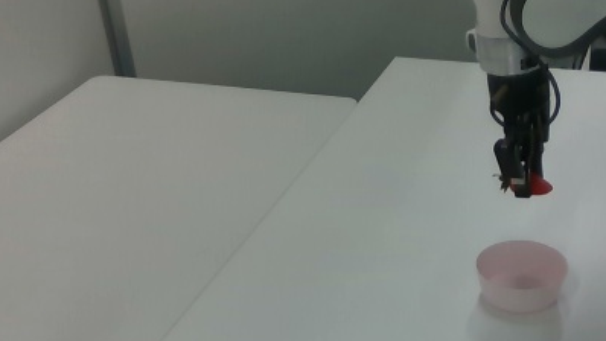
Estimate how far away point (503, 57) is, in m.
1.099
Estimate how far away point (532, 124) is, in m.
1.169
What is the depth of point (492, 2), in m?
1.063
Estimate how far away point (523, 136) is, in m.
1.171
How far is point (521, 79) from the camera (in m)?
1.124
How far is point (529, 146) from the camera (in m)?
1.180
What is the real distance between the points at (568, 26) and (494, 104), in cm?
21.4
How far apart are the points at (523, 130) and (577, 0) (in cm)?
24.5
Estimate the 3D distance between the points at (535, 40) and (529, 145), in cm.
21.6
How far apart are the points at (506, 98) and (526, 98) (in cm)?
2.4
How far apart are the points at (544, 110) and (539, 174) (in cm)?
8.5
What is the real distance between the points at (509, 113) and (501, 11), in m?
0.131
